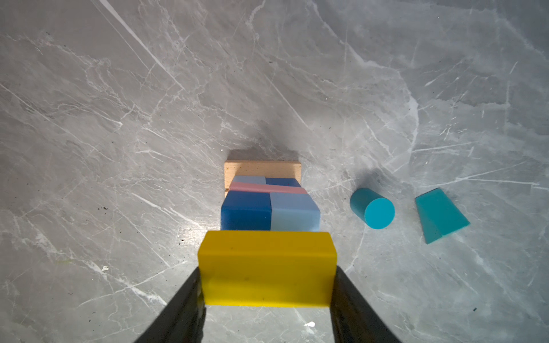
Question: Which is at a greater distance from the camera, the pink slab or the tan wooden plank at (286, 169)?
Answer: the tan wooden plank

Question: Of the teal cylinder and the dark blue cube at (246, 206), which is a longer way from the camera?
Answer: The teal cylinder, I'd say.

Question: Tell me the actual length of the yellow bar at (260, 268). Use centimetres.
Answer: close to 5.9 cm

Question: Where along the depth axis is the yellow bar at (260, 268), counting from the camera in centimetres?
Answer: It's about 8.4 cm away.

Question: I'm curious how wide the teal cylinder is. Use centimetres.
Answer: 2.8 cm or so.

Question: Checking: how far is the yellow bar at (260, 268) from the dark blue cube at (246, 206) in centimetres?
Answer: Straight line: 3.8 cm.

